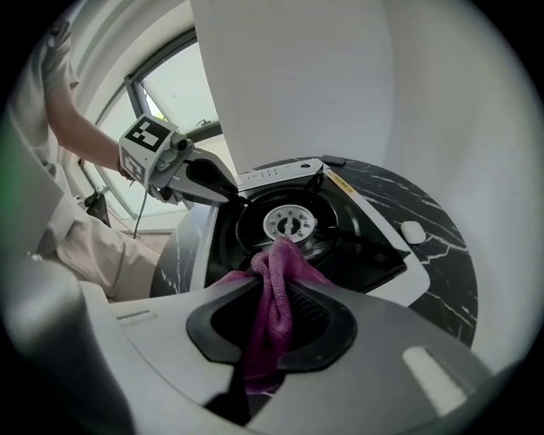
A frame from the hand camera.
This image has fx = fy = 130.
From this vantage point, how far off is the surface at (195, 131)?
Roughly 36 inches from the viewpoint.

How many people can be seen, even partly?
Just one.

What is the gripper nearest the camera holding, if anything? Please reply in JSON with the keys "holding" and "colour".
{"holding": "cloth", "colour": "purple"}

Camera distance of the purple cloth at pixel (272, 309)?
Estimated at 3 inches.

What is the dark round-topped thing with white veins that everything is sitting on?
It is a table with a black marble-look top.

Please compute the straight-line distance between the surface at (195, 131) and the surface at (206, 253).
Best guess: 49 inches.

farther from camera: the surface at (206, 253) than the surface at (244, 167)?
no

